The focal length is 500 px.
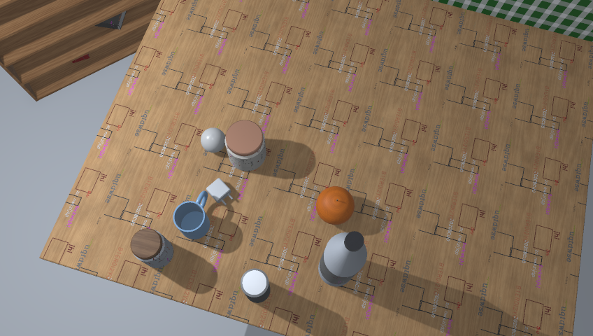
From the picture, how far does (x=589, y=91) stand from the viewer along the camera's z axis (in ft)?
4.08

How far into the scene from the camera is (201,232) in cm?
105.8

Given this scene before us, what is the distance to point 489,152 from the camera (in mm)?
1180

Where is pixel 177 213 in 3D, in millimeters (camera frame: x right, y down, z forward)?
(-249, 96, 1056)

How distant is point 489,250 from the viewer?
3.617 ft

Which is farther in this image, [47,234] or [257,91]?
[47,234]

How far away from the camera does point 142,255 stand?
0.97 m

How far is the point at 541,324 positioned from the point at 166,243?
0.80 metres

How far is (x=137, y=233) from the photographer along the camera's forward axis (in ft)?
3.22

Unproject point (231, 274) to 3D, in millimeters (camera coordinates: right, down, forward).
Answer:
(-138, 227, 1070)

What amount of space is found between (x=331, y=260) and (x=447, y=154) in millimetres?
455

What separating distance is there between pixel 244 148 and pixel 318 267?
11.71 inches

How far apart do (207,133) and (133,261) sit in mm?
318

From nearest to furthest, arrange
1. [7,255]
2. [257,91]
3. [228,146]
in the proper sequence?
[228,146] < [257,91] < [7,255]

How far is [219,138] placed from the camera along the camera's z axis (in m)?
1.12

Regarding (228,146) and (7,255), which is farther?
(7,255)

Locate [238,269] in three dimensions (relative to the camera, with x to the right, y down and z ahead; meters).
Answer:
(-0.125, 0.218, 1.074)

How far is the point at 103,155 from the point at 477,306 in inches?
35.05

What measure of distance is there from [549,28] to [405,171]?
0.56 metres

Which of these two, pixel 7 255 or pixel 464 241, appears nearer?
pixel 464 241

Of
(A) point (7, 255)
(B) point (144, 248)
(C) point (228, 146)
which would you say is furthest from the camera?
(A) point (7, 255)

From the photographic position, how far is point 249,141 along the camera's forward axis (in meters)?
1.06

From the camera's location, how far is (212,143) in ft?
3.66
